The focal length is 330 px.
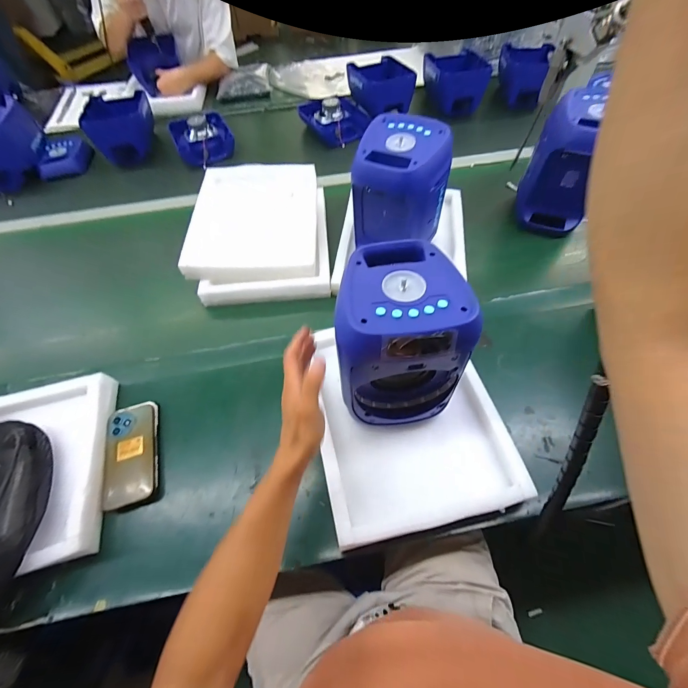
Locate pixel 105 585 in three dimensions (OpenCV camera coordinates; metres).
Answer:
(-0.331, 0.335, 0.454)

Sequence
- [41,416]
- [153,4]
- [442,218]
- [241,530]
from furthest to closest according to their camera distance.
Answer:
[153,4] → [442,218] → [41,416] → [241,530]

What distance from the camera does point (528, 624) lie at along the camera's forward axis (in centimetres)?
49.7

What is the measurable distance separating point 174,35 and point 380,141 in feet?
4.542

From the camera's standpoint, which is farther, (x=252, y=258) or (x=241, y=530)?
(x=252, y=258)

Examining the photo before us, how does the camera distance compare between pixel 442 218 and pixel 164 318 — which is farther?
pixel 164 318

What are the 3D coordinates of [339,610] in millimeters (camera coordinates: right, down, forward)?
(-7, 426, 521)

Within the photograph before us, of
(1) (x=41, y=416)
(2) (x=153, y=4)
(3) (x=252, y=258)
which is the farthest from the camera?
(2) (x=153, y=4)

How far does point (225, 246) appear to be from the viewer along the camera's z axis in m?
0.738

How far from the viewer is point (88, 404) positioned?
553mm

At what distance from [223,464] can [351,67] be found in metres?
1.334

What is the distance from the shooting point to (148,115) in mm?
1103

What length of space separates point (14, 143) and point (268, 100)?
84.7 centimetres

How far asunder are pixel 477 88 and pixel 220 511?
4.818 feet

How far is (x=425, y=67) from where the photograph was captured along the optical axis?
117.5 cm

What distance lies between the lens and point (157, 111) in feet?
4.077

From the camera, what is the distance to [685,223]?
0.175m

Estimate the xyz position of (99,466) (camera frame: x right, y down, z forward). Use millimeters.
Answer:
(-383, 192, 512)

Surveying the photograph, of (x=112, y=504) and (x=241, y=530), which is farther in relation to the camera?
(x=112, y=504)

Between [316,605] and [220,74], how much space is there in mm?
1801

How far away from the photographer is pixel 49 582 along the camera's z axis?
45.2 cm

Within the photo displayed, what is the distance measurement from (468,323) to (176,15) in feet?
5.769

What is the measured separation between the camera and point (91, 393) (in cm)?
55.9
